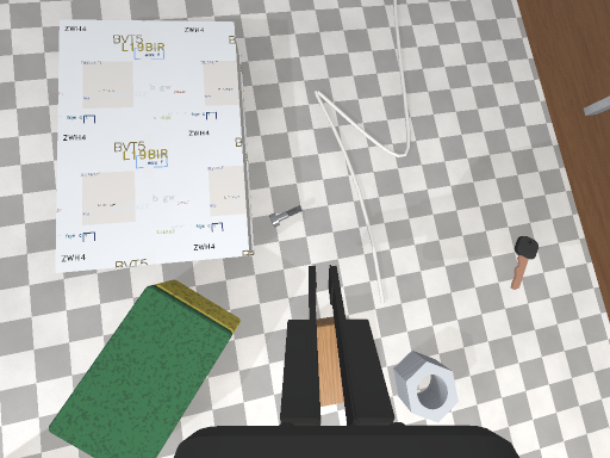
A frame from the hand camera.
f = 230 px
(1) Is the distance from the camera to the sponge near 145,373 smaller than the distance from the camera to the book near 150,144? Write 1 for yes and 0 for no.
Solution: 1
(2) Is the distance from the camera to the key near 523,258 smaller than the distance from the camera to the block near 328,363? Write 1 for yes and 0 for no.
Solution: 0
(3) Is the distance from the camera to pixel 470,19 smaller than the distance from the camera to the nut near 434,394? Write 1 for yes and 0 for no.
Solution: 0
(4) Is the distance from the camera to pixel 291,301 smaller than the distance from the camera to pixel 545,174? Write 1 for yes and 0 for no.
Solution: 1
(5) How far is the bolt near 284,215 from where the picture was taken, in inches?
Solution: 7.4
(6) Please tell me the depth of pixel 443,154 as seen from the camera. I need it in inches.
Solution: 8.5
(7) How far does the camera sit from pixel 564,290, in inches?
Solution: 8.4
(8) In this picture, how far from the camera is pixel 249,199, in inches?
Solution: 7.6
